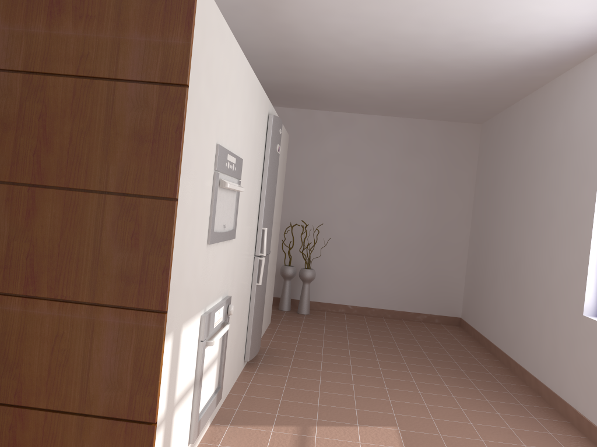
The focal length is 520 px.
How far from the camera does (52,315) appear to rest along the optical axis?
1849 mm

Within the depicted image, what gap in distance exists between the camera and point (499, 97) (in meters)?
5.00

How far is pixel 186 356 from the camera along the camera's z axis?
2.16m

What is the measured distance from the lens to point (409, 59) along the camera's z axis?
4.12 meters

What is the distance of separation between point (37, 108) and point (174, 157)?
528 mm

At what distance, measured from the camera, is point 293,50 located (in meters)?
4.17

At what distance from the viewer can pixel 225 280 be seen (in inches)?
111

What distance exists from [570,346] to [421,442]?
55.1 inches

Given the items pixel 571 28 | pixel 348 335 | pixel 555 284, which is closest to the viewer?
pixel 571 28

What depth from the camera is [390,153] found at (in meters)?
6.42

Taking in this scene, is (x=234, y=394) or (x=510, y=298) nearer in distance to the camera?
(x=234, y=394)

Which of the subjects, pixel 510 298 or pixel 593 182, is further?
pixel 510 298

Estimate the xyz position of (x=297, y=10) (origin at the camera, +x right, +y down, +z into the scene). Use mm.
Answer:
(-9, -1378, 3335)

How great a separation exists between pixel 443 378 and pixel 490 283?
1.64m

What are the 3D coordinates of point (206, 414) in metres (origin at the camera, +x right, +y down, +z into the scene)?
(-0.46, 0.96, 2.58)

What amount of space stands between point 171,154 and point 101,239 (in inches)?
15.5

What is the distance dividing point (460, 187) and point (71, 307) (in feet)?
17.7

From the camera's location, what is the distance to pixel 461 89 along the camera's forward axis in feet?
15.9

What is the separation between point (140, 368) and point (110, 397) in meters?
0.15

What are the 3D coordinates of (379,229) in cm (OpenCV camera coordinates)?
(101, 7, 645)

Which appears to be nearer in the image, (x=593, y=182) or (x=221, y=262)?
(x=221, y=262)

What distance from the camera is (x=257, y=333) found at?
3.99 metres

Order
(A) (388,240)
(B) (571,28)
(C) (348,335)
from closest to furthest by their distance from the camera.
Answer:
1. (B) (571,28)
2. (C) (348,335)
3. (A) (388,240)
